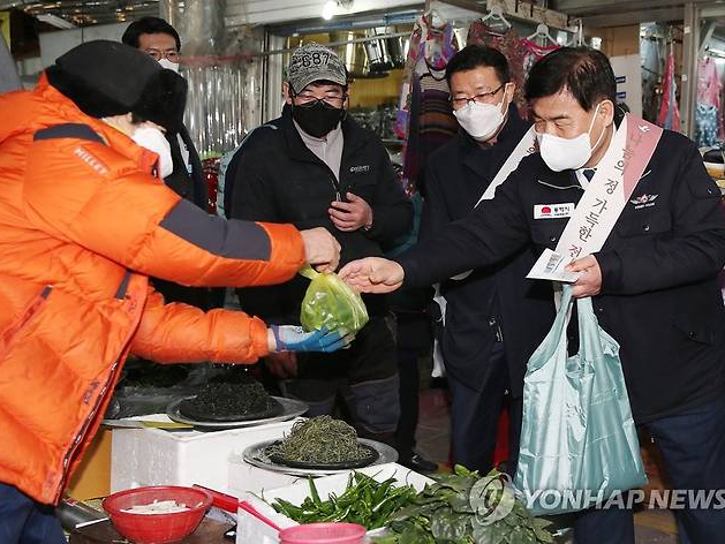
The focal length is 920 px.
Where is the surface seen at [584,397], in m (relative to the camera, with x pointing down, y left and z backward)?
(0.35, -0.62, -2.54)

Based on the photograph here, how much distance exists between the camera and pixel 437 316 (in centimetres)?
400

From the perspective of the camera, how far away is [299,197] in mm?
3704

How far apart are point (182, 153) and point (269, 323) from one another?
772mm

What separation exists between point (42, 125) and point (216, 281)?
0.51 m

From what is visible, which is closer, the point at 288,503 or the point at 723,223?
the point at 288,503

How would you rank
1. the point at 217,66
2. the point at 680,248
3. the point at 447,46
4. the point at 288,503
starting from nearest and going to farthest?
the point at 288,503 < the point at 680,248 < the point at 447,46 < the point at 217,66

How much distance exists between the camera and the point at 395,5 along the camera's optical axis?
6390 millimetres

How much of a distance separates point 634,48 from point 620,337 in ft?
15.9

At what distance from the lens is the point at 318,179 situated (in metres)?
3.75

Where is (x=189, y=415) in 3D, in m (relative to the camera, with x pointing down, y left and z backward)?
(0.44, 0.53, -2.83)

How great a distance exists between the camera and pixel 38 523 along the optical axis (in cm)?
219

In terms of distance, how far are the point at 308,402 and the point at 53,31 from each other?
4923 mm

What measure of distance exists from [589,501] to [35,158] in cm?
169

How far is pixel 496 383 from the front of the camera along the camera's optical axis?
356 centimetres

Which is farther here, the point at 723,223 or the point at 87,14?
the point at 87,14

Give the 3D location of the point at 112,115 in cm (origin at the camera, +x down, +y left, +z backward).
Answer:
(-35, 57, -208)

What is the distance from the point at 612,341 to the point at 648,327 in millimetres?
176

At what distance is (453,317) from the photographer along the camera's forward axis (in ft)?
12.0

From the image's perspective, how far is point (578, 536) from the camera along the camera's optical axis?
3003 mm

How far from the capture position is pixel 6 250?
1.98 metres

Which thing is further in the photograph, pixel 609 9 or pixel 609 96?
pixel 609 9

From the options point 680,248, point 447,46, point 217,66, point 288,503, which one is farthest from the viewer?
point 217,66
